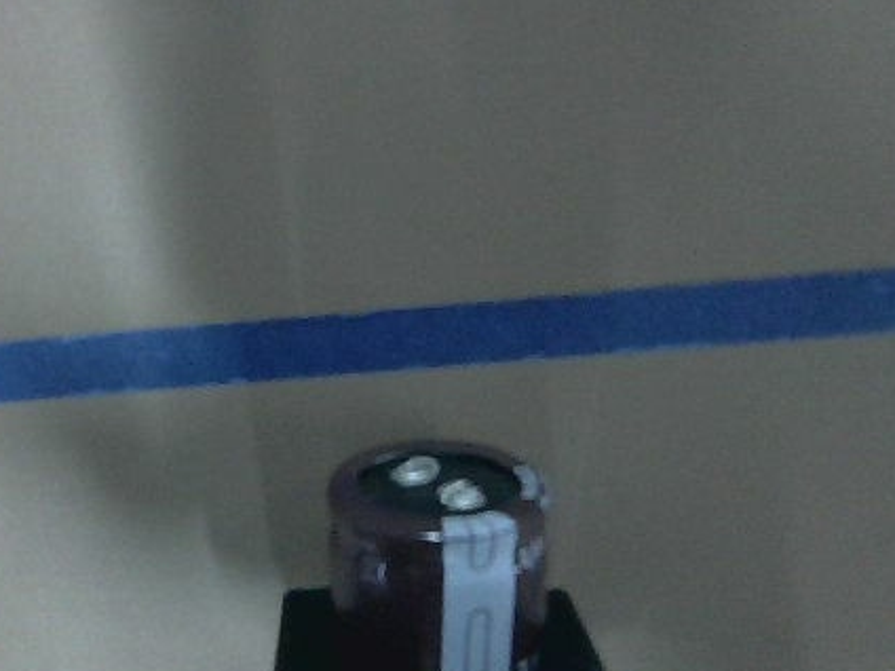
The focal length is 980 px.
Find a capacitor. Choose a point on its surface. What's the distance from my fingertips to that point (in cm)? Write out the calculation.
Where the fingertips would meet: at (423, 651), depth ≈ 16.0 cm
Capacitor: at (438, 520), depth ≈ 12.6 cm
Forward = object depth - fingertip depth = 12.6 - 16.0 = -3.4 cm
Right of the fingertips ≈ -0.1 cm
Down from the fingertips ≈ -2.9 cm
Straight-line distance = √(forward² + right² + down²) = √((-3.4)² + (-0.1)² + (-2.9)²) = 4.5 cm
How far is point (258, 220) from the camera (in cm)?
14.6
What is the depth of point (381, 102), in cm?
14.1
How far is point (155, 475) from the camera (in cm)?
15.8
